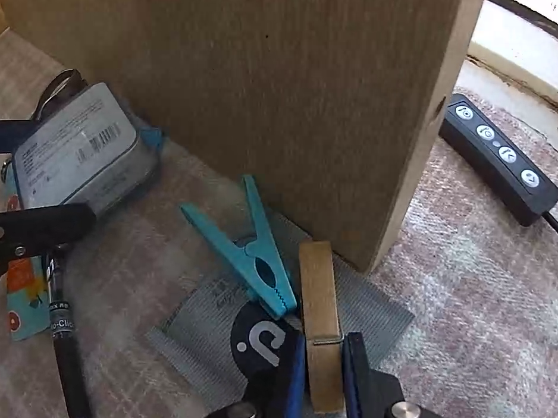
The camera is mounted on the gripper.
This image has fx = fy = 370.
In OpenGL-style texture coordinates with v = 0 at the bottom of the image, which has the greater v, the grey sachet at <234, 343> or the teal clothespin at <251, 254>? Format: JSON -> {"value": "the teal clothespin"}
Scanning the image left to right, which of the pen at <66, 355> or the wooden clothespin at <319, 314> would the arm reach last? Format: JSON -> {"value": "the wooden clothespin"}
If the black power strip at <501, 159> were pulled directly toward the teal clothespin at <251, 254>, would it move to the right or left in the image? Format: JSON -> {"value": "left"}
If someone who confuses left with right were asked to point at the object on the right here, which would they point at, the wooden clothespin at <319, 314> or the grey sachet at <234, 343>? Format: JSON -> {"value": "the grey sachet"}
